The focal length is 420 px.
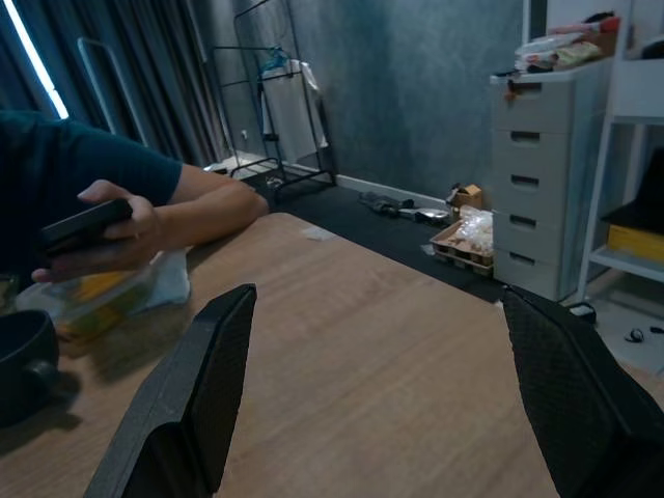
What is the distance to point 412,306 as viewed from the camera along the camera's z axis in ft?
1.244

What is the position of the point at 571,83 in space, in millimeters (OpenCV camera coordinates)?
(599, -409, 1061)

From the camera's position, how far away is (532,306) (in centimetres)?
9.3

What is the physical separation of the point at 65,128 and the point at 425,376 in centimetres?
58.2

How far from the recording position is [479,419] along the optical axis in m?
0.259

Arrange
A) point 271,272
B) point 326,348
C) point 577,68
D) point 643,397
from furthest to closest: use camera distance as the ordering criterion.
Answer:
point 577,68
point 271,272
point 326,348
point 643,397

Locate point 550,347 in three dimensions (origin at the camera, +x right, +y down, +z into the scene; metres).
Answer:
(0.043, 0.020, 0.084)

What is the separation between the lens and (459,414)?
265 millimetres

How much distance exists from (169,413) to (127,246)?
36.8 centimetres

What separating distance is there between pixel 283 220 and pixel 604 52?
107.8 cm

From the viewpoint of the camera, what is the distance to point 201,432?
7.1 centimetres

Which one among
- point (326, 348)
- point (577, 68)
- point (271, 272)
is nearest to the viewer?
point (326, 348)

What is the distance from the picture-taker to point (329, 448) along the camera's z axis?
10.28 inches

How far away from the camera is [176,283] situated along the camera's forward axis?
480mm

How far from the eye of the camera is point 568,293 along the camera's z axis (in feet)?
4.316

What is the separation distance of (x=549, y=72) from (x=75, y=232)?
1201 mm

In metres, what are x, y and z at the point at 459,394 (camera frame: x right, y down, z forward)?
(0.083, 0.099, 0.279)

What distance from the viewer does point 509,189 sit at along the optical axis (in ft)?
4.312

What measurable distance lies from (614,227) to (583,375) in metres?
1.345

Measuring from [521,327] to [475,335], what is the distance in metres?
0.244

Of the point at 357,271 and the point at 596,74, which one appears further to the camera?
the point at 596,74

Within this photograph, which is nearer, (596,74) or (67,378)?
(67,378)

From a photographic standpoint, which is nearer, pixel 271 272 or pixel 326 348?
pixel 326 348
